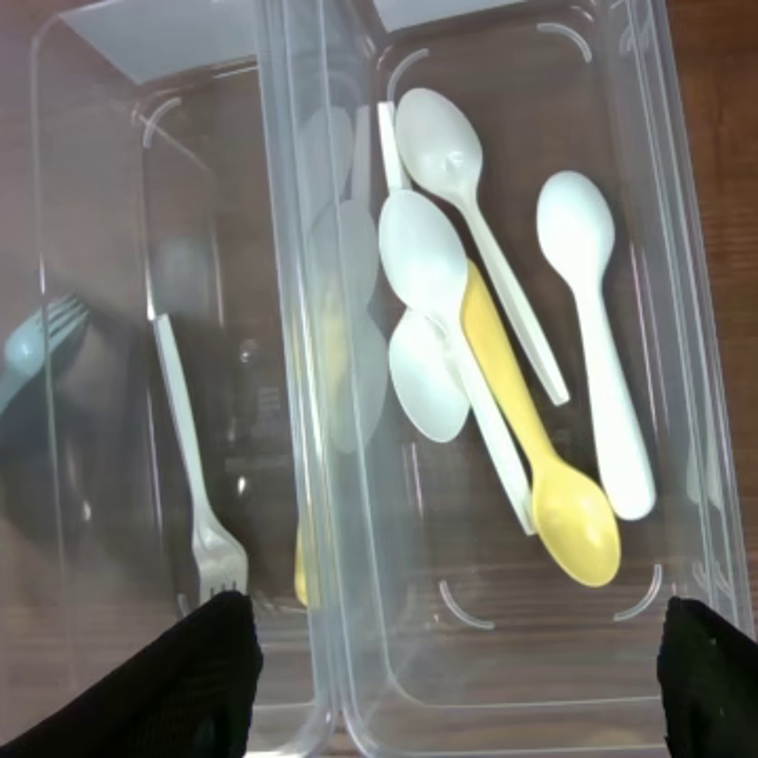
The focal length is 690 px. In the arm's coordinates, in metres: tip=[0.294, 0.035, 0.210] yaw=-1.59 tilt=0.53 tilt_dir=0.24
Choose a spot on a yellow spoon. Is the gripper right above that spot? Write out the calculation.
Yellow spoon: at (573, 512)
Spot straight below the gripper: (529, 495)
Gap right in the picture ≈ 0.019 m
Gap up in the picture ≈ -0.006 m
Picture right, in the arm's axes = (cos(yaw), sin(yaw)) = (cos(-1.59), sin(-1.59)) = (-0.019, -1.000)
Picture up, in the arm's axes = (-sin(yaw), cos(yaw)) = (1.000, -0.019)
Move = gap right × picture right + gap up × picture up = 0.019 × (-0.019, -1.000) + (-0.006) × (1.000, -0.019) = (-0.006, -0.019) m
Goal = tip + move = (0.294, 0.035) + (-0.006, -0.019) = (0.288, 0.016) m
Length of the move = √((-0.006)² + (-0.019)²) = 0.01992 m
Lined up (within 0.02 m)? 0.01992 < 0.02, so yes
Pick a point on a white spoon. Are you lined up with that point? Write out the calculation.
White spoon: at (577, 232)
Spot straight below the gripper: (529, 495)
Gap right in the picture ≈ 0.022 m
Gap up in the picture ≈ 0.117 m
Picture right, in the arm's axes = (cos(yaw), sin(yaw)) = (cos(-1.59), sin(-1.59)) = (-0.019, -1.000)
Picture up, in the arm's axes = (-sin(yaw), cos(yaw)) = (1.000, -0.019)
Move = gap right × picture right + gap up × picture up = 0.022 × (-0.019, -1.000) + 0.117 × (1.000, -0.019) = (0.117, -0.024) m
Goal = tip + move = (0.294, 0.035) + (0.117, -0.024) = (0.411, 0.011) m
Length of the move = √(0.117² + (-0.024)²) = 0.119 m
Lined up (within 0.02 m)? 0.119 ≥ 0.02, so no
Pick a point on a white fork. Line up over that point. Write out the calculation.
White fork: at (217, 550)
Spot straight below the gripper: (529, 495)
Gap right in the picture ≈ -0.152 m
Gap up in the picture ≈ -0.031 m
Picture right, in the arm's axes = (cos(yaw), sin(yaw)) = (cos(-1.59), sin(-1.59)) = (-0.019, -1.000)
Picture up, in the arm's axes = (-sin(yaw), cos(yaw)) = (1.000, -0.019)
Move = gap right × picture right + gap up × picture up = -0.152 × (-0.019, -1.000) + (-0.031) × (1.000, -0.019) = (-0.028, 0.153) m
Goal = tip + move = (0.294, 0.035) + (-0.028, 0.153) = (0.266, 0.188) m
Length of the move = √((-0.028)² + 0.153²) = 0.156 m
Lined up to begin with (within 0.02 m)? 0.156 ≥ 0.02, so no
